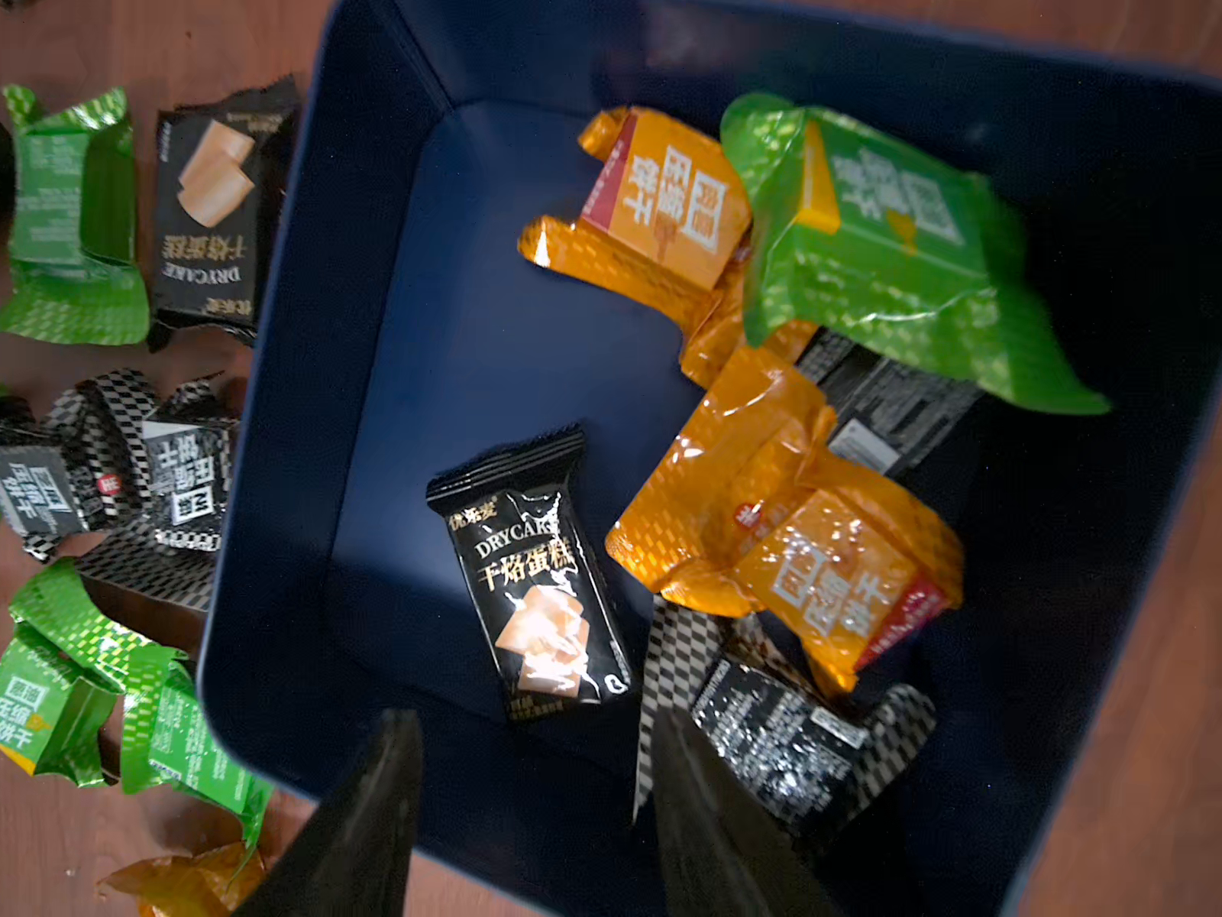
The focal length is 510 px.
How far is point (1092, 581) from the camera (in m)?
0.101
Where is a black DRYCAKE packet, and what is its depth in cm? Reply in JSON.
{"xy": [535, 584], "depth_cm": 15.8}
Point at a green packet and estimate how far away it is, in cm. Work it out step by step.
Pixel: (887, 240)
Edge pixels: (893, 358), (939, 161)
Size in pixels = sqrt((939 - 893)^2 + (358 - 161)^2) = 202 px
Physical size ≈ 4.4 cm
Distance = focal length * physical size / size in pixels = 510 * 4.4 / 202 = 11.1 cm
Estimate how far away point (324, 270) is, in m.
0.140
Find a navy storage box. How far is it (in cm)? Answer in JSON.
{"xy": [434, 351], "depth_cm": 17.1}
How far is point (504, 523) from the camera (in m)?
0.160
